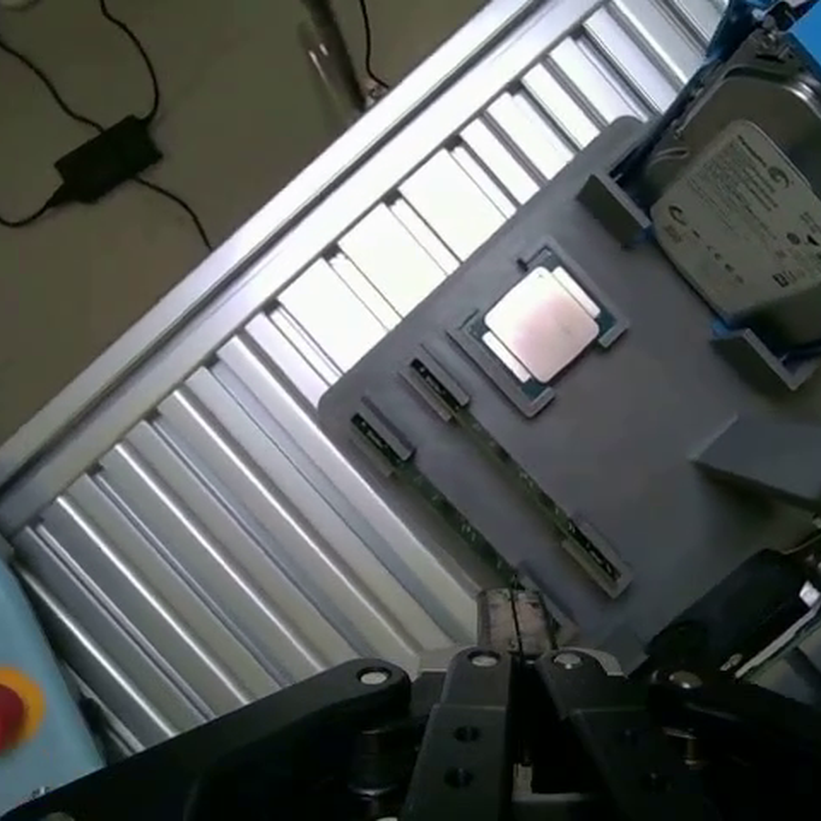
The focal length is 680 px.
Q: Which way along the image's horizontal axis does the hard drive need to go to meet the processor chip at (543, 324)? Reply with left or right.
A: left
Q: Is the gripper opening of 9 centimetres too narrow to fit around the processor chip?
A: No.
